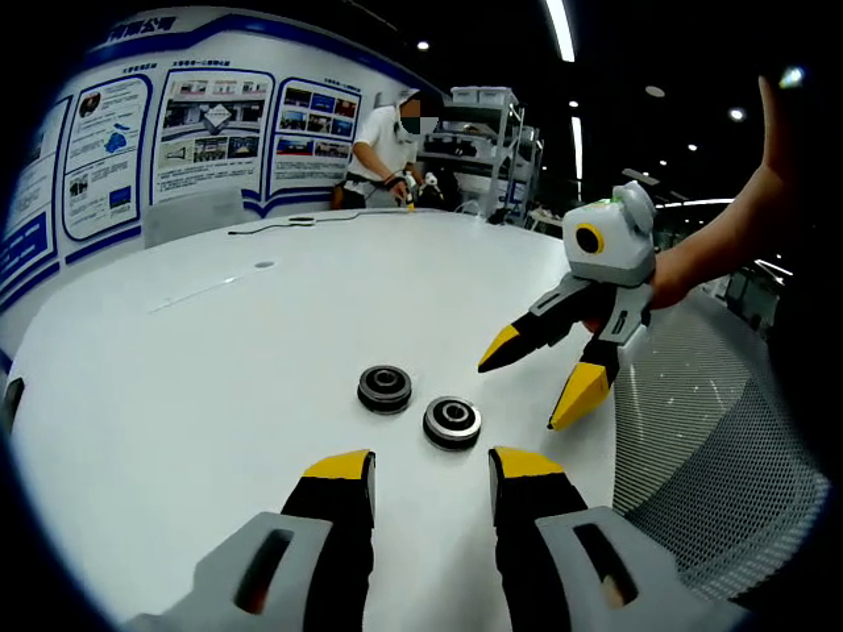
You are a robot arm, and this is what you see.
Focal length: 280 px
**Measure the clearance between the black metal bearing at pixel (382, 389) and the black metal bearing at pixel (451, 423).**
approximately 1.9 centimetres

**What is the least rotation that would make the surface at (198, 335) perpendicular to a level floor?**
approximately 90°

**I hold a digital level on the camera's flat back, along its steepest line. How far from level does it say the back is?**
approximately 63°

